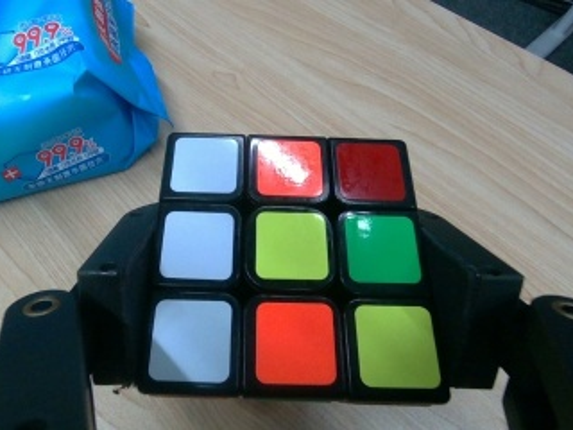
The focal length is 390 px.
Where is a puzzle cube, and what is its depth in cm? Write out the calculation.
Location: (285, 260)
Opposite edges: (154, 262), (422, 272)
Apparent size = √((422 − 154)² + (272 − 262)²) = 268 px
Real size ≈ 4.8 cm
Distance = focal length × real size ÷ apparent size = 390 × 4.8 ÷ 268 = 7.0 cm
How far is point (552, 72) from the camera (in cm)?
27.2
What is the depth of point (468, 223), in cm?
19.9
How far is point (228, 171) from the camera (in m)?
0.08
